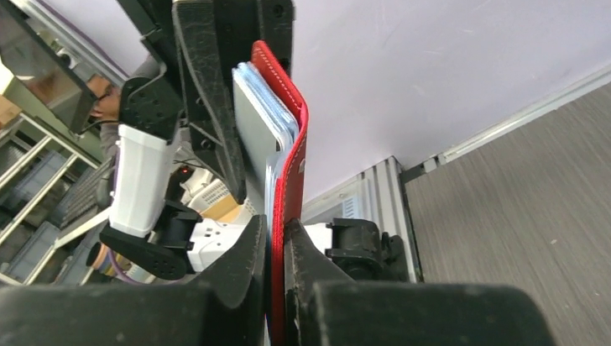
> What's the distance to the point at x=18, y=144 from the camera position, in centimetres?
~355.1 cm
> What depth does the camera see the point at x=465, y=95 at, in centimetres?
~68.1 cm
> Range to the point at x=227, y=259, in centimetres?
~9.4 cm
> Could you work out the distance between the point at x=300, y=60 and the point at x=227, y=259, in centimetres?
~60.4 cm
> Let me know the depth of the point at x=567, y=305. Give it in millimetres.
~401 mm
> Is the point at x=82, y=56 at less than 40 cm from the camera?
nope
